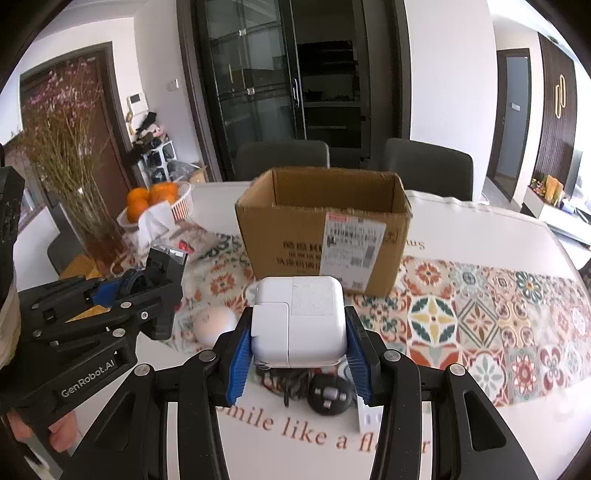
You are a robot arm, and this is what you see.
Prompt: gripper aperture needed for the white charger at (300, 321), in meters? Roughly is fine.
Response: My estimate is 0.04 m.

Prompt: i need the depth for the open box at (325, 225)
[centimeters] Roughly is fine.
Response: The depth is 28 cm.

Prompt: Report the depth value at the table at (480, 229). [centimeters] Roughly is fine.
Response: I'd estimate 46 cm.

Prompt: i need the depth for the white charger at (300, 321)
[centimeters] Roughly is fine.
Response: Roughly 10 cm.

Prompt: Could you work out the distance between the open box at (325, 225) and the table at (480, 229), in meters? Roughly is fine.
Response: Around 0.48 m, point to point.

